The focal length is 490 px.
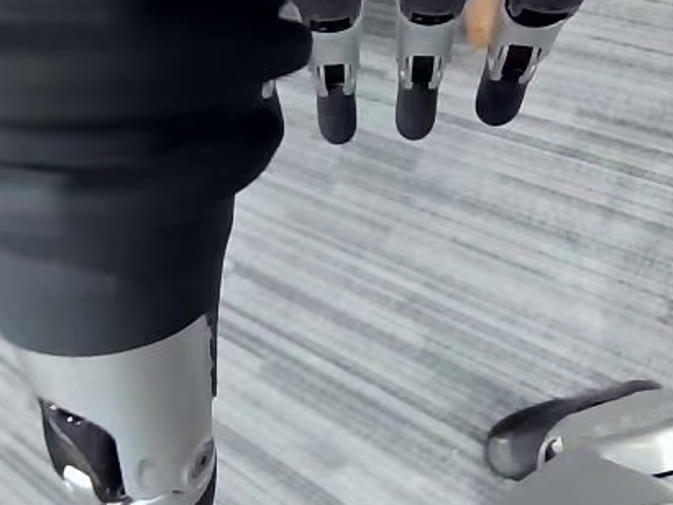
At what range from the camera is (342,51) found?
0.159m

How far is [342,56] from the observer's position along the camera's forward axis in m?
0.162

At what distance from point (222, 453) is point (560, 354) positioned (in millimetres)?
438

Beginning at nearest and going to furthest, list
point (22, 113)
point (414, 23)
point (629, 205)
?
1. point (22, 113)
2. point (414, 23)
3. point (629, 205)

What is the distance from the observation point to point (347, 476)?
59.4 cm

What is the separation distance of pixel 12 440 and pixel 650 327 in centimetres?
88.9

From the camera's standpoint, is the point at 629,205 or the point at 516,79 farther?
the point at 629,205

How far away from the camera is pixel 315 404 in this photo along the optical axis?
627 millimetres

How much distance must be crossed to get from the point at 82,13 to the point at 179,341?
41mm

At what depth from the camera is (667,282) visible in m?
0.545

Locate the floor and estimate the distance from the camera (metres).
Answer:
[619, 209], 0.579 metres

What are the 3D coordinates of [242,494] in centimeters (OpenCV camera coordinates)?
(-11.8, 30.4, 62.8)

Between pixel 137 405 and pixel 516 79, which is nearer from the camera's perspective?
pixel 137 405

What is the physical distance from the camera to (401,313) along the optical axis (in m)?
0.623

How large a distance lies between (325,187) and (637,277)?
1.326ft

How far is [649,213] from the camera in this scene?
568 mm

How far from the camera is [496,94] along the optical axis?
0.175 m

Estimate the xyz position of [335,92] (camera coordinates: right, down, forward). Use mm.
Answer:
(0, -58, 178)
